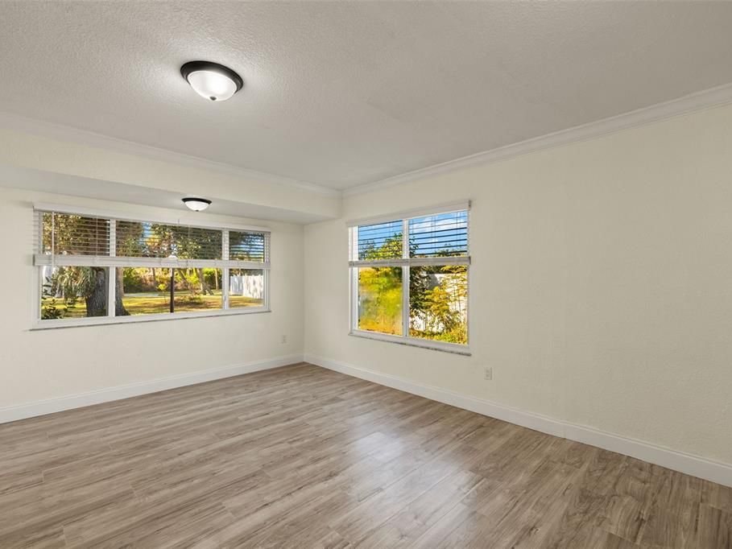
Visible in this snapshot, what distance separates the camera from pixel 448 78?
2.34m

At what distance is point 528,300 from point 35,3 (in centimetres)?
381

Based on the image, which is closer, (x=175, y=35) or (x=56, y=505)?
(x=175, y=35)

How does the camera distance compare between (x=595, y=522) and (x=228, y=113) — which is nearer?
(x=595, y=522)

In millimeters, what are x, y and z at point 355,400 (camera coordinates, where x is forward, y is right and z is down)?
(4140, -114, 1419)

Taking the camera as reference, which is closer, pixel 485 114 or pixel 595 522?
pixel 595 522

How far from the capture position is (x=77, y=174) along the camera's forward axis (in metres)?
3.23

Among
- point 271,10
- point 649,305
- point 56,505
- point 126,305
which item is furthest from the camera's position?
point 126,305

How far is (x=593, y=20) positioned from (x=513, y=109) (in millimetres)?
951

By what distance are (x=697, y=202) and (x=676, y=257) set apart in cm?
40

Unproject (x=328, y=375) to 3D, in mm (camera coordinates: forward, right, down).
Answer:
(5173, -527, 1420)

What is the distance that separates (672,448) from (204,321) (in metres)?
5.01

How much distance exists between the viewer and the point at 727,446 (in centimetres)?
241

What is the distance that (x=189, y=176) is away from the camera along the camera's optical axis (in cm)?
388

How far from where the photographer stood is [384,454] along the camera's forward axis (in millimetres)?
2872

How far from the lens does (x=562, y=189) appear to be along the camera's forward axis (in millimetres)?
3203

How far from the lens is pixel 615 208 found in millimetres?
2912

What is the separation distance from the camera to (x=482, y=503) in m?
2.24

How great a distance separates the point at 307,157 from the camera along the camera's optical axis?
12.6ft

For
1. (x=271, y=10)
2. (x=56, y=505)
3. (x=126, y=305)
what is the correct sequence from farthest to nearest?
(x=126, y=305) → (x=56, y=505) → (x=271, y=10)

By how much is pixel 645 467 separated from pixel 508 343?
1.34 metres

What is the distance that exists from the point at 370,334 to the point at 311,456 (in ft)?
7.39

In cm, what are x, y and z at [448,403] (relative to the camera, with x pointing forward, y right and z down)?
(400, 91, 141)
